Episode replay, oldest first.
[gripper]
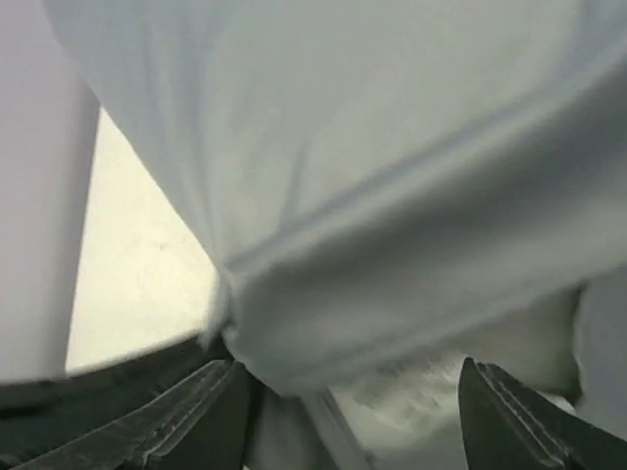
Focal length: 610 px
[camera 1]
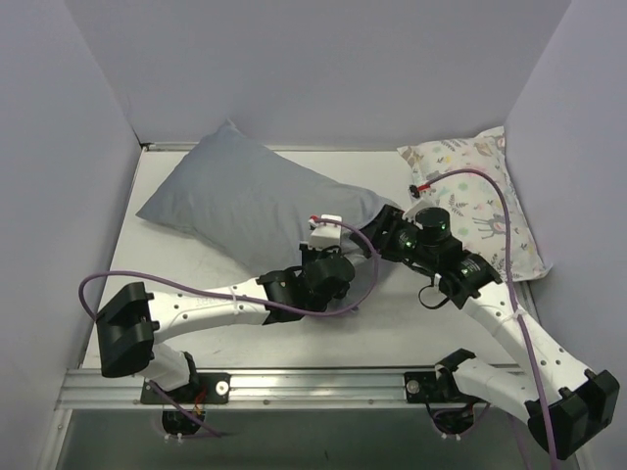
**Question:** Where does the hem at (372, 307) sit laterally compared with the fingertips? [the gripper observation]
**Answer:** 9 millimeters right

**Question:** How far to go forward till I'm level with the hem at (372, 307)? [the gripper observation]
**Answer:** 37 millimeters

